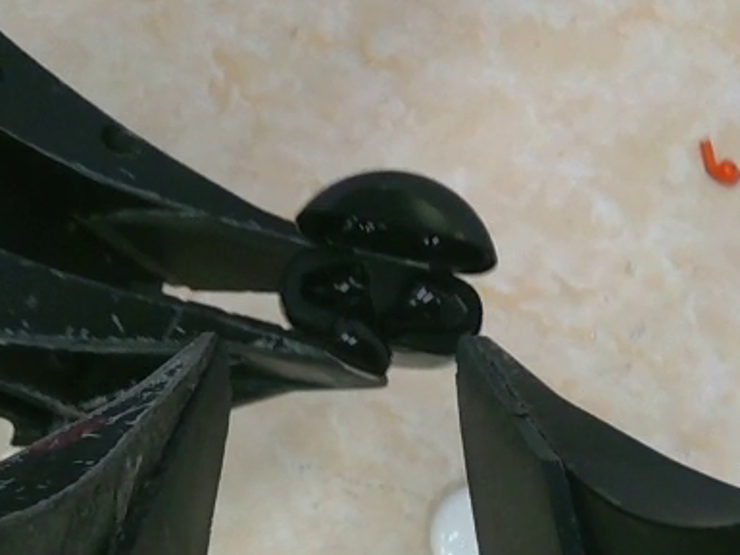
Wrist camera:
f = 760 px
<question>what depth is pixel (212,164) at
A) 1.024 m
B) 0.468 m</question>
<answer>B</answer>
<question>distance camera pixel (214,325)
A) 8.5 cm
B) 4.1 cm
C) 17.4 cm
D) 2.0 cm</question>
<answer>C</answer>
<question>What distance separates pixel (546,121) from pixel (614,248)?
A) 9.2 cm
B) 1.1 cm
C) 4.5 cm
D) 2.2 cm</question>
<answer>A</answer>
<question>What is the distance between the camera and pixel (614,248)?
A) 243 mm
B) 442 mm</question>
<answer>B</answer>
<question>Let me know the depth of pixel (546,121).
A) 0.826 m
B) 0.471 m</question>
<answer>B</answer>
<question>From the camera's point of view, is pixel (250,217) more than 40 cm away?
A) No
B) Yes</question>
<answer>A</answer>
